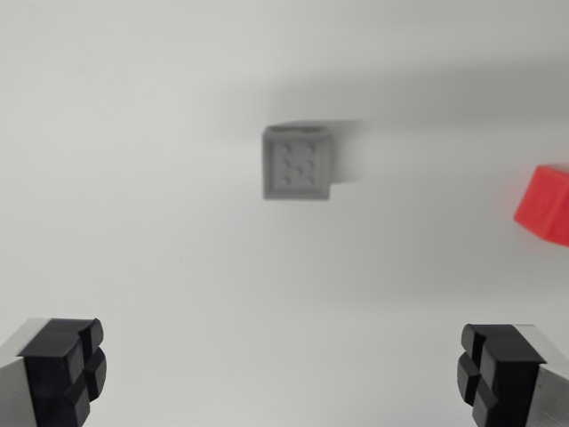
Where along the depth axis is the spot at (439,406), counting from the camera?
48.5 centimeters.
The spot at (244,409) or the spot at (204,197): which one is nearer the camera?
The spot at (204,197).
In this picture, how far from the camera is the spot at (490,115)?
39.5 centimeters.
